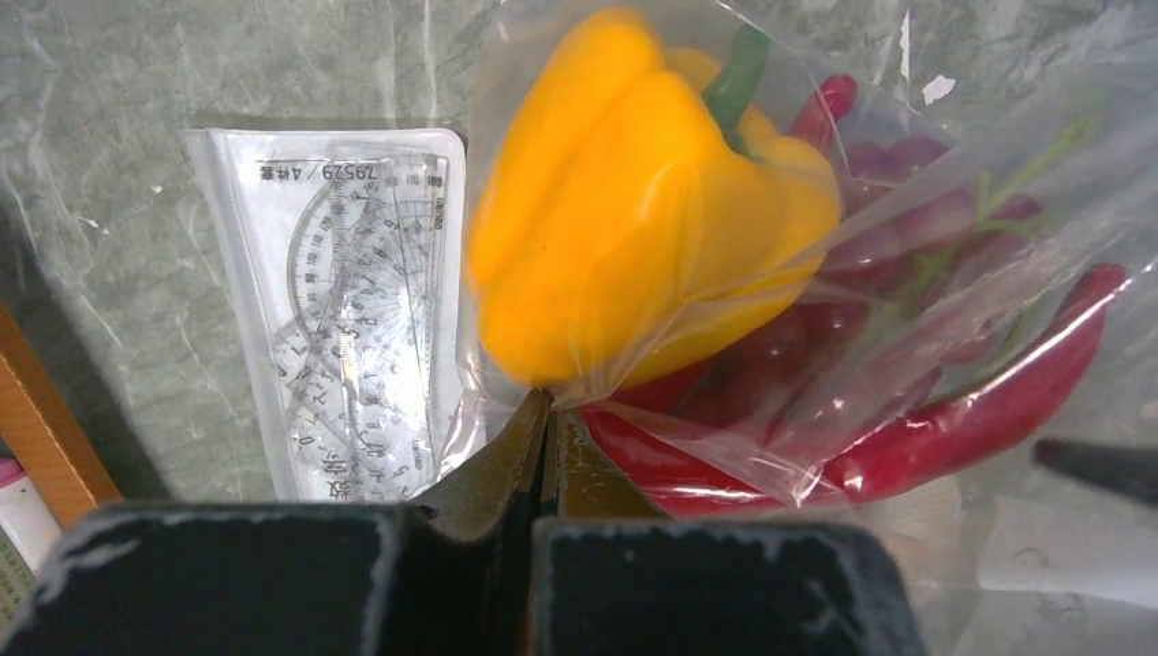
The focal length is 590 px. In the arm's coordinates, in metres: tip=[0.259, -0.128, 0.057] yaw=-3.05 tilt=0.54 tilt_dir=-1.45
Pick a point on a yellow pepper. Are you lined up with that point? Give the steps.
Yellow pepper: at (653, 201)
Going straight down, the gripper lands at: (563, 331)
Gap right in the image ≈ 0.020 m
Gap up in the image ≈ 0.053 m
Image right, in the arm's axes = (cos(yaw), sin(yaw)) = (cos(-3.05), sin(-3.05)) = (-0.996, -0.091)
Image up, in the arm's axes = (-sin(yaw), cos(yaw)) = (0.091, -0.996)
Move = gap right · image right + gap up · image up = 0.020 · (-0.996, -0.091) + 0.053 · (0.091, -0.996) = (-0.015, -0.055) m
Goal = tip + move = (0.259, -0.128) + (-0.015, -0.055) = (0.244, -0.183) m
Distance to move = √((-0.015)² + (-0.055)²) = 0.057 m
Lined up (within 0.02 m)? 0.057 ≥ 0.02, so no
